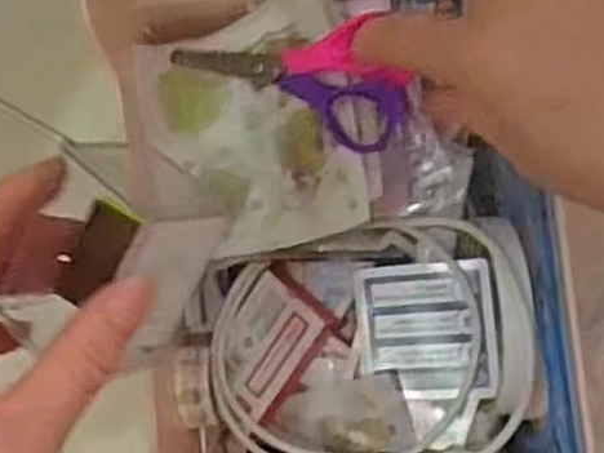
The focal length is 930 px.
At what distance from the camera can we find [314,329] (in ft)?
1.296

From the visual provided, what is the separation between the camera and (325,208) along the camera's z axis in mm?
381

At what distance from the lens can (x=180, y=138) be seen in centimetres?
40.4

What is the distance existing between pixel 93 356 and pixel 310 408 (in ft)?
0.552

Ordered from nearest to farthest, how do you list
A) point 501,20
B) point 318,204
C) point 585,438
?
1. point 501,20
2. point 585,438
3. point 318,204

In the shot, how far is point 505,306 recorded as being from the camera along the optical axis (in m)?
0.354

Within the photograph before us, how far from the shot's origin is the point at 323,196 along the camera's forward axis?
382 millimetres

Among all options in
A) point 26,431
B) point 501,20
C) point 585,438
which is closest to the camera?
point 26,431

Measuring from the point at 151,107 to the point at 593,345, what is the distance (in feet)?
0.741

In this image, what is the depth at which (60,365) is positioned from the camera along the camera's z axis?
0.262 metres

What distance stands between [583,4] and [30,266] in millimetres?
201

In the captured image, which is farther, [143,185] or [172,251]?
[143,185]

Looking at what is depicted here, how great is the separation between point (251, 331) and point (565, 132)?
184mm

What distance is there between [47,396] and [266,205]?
0.522 ft

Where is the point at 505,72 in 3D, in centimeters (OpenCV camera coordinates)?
(6.0, -4.5, 27.9)

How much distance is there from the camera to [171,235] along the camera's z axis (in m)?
0.292

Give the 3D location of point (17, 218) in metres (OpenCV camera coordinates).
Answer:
(-0.089, -0.002, 0.287)

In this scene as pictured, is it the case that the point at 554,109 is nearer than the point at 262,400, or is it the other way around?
the point at 554,109

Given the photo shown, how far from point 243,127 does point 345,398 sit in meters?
0.127

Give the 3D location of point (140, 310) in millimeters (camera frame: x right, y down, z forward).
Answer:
(-49, 25, 279)

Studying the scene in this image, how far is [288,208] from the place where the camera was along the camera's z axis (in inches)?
15.54

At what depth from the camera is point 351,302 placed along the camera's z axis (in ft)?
1.351

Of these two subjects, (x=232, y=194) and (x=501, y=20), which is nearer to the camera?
(x=501, y=20)
